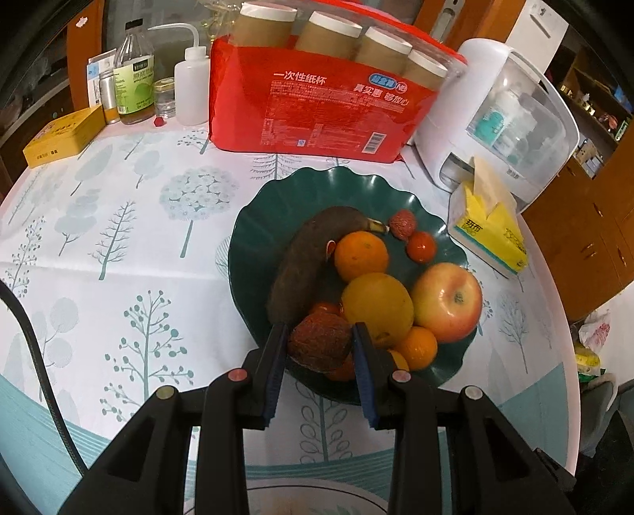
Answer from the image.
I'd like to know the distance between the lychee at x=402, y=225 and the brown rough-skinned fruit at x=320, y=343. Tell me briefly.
About 174 mm apart.

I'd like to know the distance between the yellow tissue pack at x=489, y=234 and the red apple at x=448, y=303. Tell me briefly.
About 177 mm apart.

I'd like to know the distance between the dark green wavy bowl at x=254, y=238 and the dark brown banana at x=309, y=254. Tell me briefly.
About 52 mm apart.

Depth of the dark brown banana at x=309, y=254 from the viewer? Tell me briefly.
It's roughly 179 mm from the lens.

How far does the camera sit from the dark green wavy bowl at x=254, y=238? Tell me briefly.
Its depth is about 196 mm.

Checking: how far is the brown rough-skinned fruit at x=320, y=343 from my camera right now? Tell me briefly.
The camera is 109 mm from the brown rough-skinned fruit at x=320, y=343.

